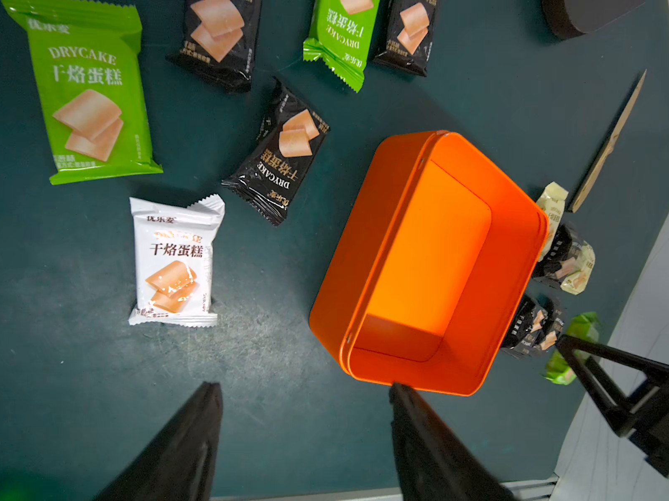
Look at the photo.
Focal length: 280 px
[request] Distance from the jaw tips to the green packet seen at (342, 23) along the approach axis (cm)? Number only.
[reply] 16.8
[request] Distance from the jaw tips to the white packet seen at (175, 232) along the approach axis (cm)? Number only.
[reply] 9.4
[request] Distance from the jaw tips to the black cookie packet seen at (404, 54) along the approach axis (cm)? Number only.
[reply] 18.8
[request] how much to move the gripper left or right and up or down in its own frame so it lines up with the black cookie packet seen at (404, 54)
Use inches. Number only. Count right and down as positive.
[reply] +2.9, -4.4
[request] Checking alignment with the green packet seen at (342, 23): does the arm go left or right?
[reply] right
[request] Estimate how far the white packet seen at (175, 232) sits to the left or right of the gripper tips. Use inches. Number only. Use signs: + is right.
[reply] -3.2
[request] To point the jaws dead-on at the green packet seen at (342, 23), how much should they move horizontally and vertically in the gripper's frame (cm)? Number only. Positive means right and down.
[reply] +2.3, -12.7
